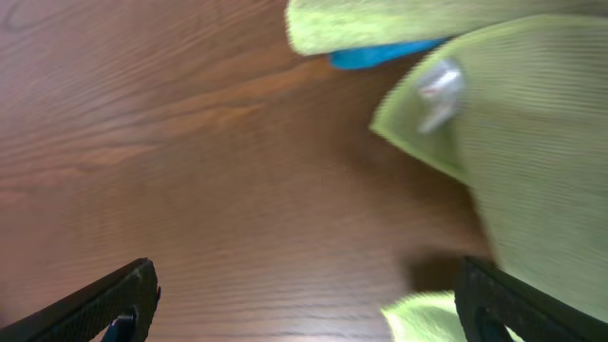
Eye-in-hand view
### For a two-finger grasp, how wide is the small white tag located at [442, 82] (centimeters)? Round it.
About 2 centimeters.

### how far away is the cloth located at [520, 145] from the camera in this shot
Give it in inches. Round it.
Roughly 5 inches from the viewpoint.

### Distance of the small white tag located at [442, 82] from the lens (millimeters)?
It's 149 millimeters away.

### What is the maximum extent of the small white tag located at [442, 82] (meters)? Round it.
Somewhere around 0.03 meters.

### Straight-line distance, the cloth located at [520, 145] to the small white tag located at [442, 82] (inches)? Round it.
I get 2 inches.

